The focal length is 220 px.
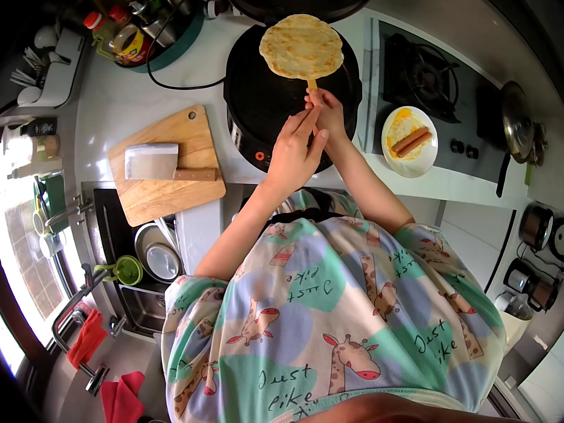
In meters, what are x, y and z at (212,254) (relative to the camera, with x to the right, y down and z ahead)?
(-0.121, 0.073, 0.358)

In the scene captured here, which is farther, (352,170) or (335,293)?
(352,170)

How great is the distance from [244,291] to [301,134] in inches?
9.45

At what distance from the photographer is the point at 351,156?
0.36 metres

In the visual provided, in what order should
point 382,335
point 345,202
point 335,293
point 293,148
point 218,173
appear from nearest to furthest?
point 382,335 → point 335,293 → point 293,148 → point 345,202 → point 218,173

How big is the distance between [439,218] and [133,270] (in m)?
2.14

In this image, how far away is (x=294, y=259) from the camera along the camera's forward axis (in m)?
0.27

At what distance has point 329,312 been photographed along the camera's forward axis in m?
0.20

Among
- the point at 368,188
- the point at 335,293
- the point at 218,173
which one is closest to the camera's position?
the point at 335,293

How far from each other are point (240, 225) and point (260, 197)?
58mm

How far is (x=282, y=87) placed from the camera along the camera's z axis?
1.454 ft

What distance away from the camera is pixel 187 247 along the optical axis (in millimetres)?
605

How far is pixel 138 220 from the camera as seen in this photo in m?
0.56

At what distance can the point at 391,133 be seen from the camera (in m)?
0.51

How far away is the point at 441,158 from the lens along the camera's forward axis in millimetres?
647

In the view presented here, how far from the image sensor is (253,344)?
7.18 inches

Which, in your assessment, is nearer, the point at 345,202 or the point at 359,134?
the point at 345,202

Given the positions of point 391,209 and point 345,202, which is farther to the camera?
point 345,202

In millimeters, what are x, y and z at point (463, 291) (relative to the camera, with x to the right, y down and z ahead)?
(207, 95, 172)

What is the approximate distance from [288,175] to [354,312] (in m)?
0.22

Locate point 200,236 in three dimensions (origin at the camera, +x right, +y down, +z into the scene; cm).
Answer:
(-23.6, 7.2, 59.6)

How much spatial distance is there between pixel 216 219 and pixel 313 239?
1.208ft

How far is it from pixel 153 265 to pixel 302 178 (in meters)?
0.71
